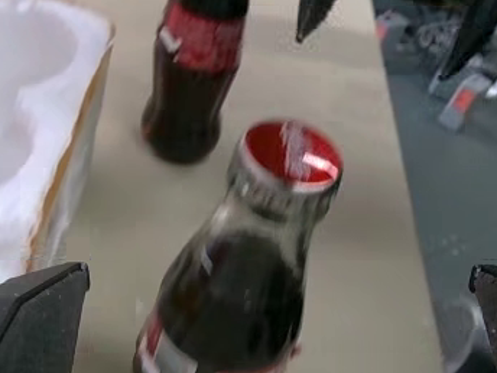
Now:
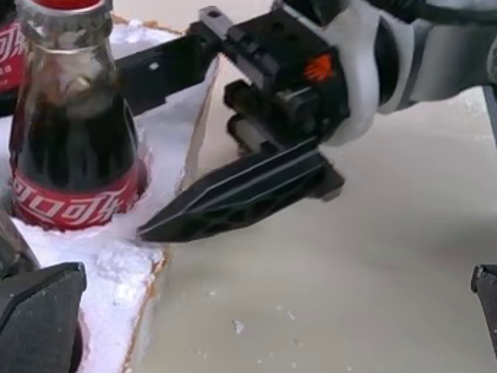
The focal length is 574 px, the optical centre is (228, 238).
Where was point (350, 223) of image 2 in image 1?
hidden
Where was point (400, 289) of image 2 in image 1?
hidden
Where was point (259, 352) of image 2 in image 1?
hidden
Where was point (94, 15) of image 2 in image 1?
moved
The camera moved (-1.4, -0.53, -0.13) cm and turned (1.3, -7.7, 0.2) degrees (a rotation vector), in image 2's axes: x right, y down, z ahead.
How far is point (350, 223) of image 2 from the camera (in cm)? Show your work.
Match in image 1: hidden, so can't triangulate
Estimated depth ≈ 37.5 cm
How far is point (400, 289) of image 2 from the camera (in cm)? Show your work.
Match in image 1: hidden, so can't triangulate
Estimated depth ≈ 34.1 cm
